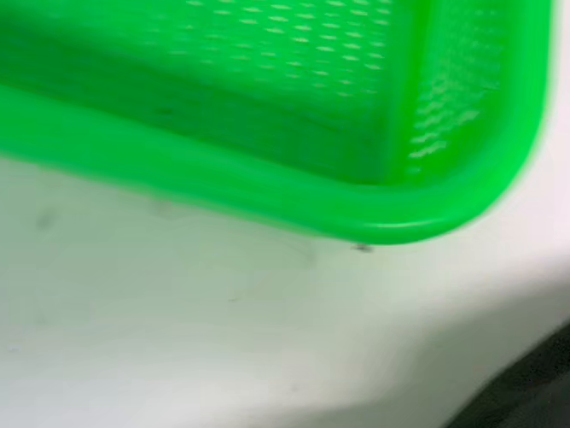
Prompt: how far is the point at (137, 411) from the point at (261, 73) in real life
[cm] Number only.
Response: 14.8

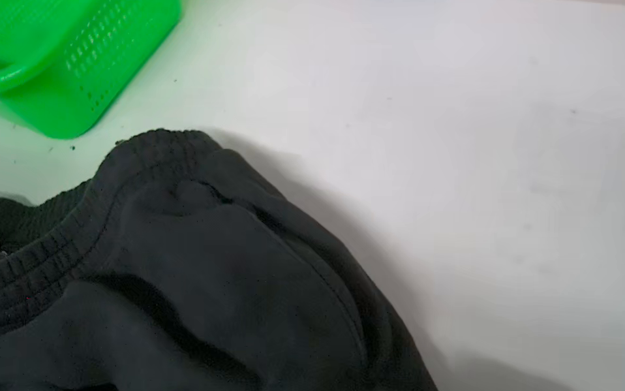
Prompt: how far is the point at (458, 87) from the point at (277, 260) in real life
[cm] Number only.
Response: 22.5

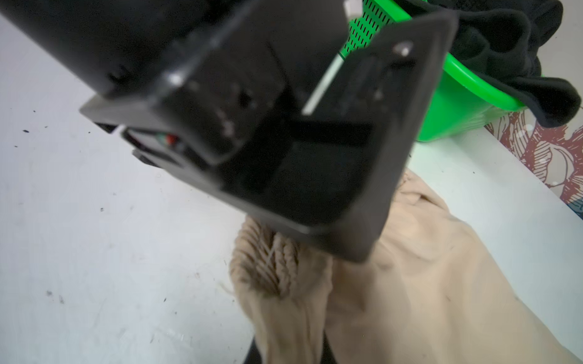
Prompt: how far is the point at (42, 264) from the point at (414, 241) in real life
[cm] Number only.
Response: 23.7

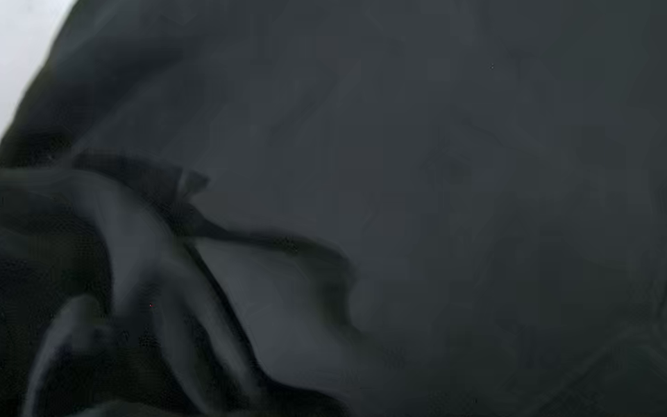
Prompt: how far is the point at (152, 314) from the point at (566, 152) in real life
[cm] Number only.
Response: 15.5

